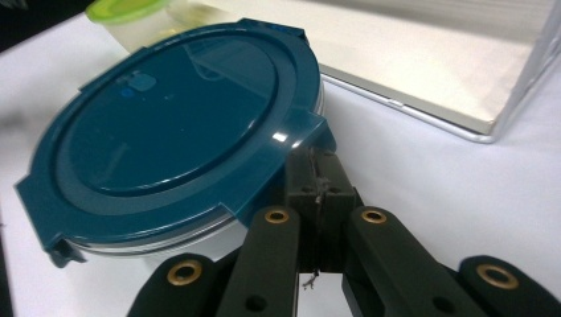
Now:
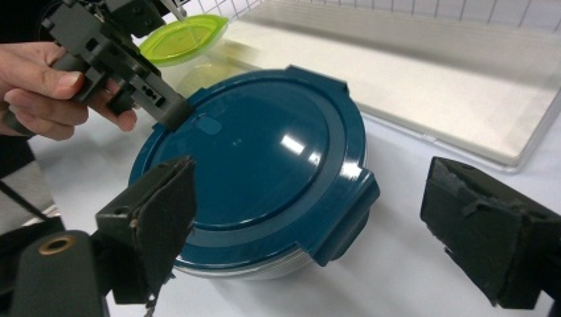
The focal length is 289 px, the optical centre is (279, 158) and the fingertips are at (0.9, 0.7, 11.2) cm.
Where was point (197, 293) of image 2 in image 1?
[134, 279]
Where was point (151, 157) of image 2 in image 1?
[72, 118]
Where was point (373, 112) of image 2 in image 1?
[340, 76]
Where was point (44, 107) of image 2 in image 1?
out of view
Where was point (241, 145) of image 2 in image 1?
[173, 100]
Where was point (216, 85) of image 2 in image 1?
[160, 42]
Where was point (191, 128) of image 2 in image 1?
[121, 86]
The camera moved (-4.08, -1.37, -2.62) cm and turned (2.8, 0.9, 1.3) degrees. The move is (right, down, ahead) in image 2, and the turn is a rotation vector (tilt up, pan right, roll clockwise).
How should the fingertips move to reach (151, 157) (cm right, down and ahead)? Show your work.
Match in image 1: (72, 118)
Lens distortion: small
With the camera's turn undone = (72, 118) rotated by (-2.8, -0.9, -1.3) degrees = (65, 137)
Shift in x = 65 - 151 = -86 px
Pixels from centre = 65 - 279 = -214 px
Depth = (focal length × move right - pixels from centre × move ahead) / shift = (289 × (-4.08) - (-214) × (-2.62)) / (-86) = (-1179.12 - 560.68) / (-86) = -1739.8 / (-86) = 20.2 cm
Right of the camera = (x - centre x) × depth / focal length = (151 - 279) × 20.2 / 289 = -8.9 cm
Down from the camera = (y - centre y) × depth / focal length = (157 - 158) × 20.2 / 289 = -0.1 cm
From the fingertips = (right, down, depth) - fingertips = (-8.9, -0.1, 20.2) - (0.9, 0.7, 11.2) = (-9.8, -0.8, 9.0) cm
Between the fingers? no
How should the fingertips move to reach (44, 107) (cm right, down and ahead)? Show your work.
Match in image 1: out of view, so can't triangulate
Depth ≈ 21.9 cm
Right of the camera ≈ -18.1 cm
Down from the camera ≈ -3.9 cm
From the fingertips = (right, down, depth) - fingertips = (-18.1, -3.9, 21.9) - (0.9, 0.7, 11.2) = (-19.0, -4.6, 10.7) cm
Between the fingers? no
